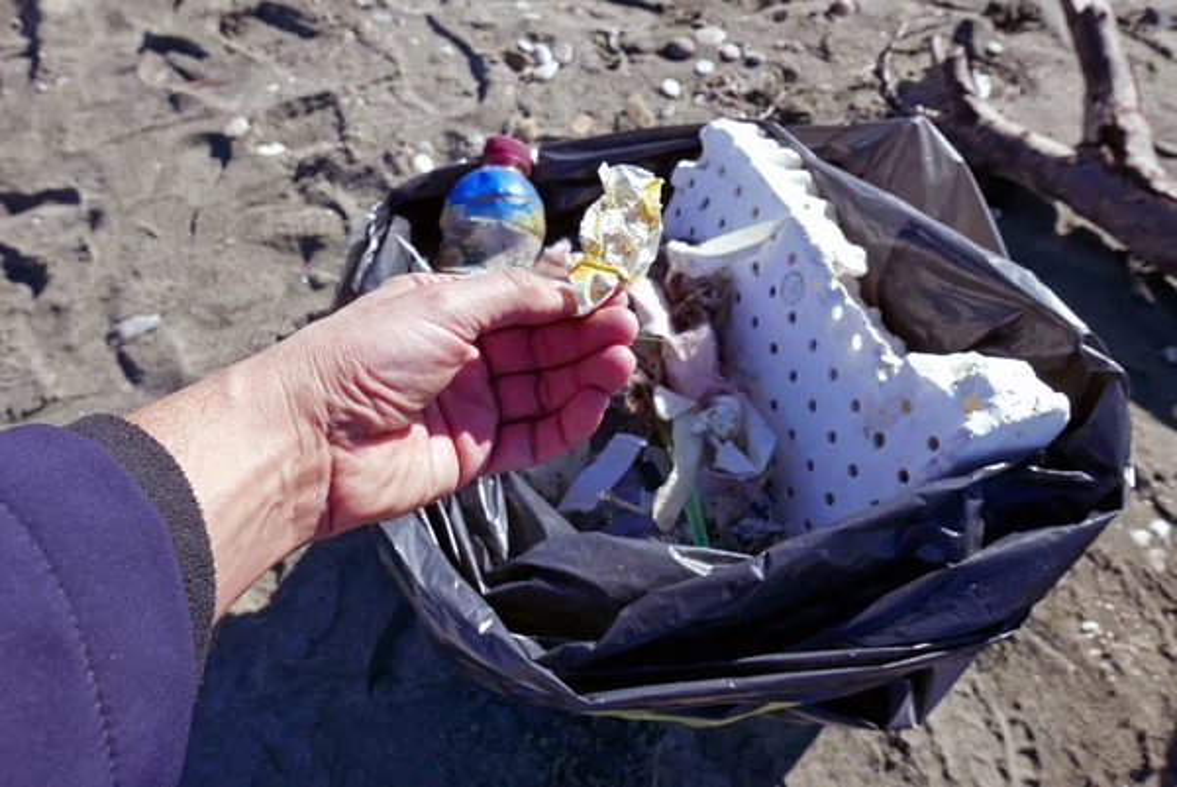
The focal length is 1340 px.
Between the white styrofoam piece seen at <836, 346> and the gold candy wrapper seen at <616, 236>, which is at greater depth? the white styrofoam piece
Roughly how far is the jacket cuff seen at <171, 511> from the gold candy wrapper seen at <616, 236> in the actual scene? Round it. ~9 in
Estimate the true distance between the white styrofoam piece seen at <836, 346> and point <73, 318>. Round it. ~23 in
